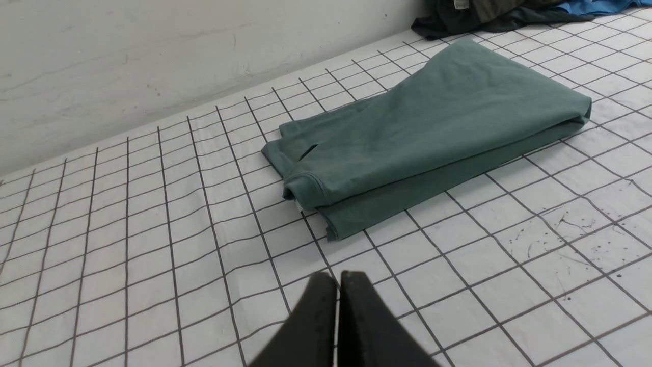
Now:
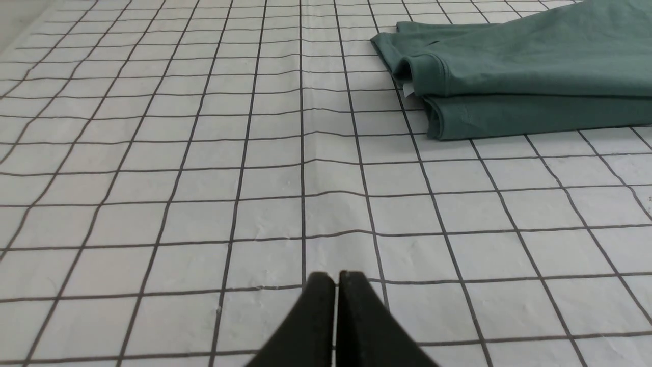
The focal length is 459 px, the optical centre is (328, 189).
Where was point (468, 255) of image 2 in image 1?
hidden
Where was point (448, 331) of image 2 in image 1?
out of view
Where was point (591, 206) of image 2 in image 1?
[468, 264]
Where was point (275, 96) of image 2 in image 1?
[191, 240]
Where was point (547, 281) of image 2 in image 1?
[447, 351]
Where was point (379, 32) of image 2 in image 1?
[266, 142]
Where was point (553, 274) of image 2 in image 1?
[451, 343]
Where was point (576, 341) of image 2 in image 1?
out of view
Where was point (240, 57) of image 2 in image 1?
[150, 208]
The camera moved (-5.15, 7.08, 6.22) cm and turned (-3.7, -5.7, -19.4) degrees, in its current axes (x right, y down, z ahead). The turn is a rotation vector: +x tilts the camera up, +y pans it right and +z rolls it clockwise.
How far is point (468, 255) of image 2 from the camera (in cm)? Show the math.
Match in image 1: hidden, so can't triangulate
Estimated depth ≈ 29.4 cm
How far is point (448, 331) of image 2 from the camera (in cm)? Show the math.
Match in image 1: out of view, so can't triangulate
Estimated depth ≈ 25.3 cm
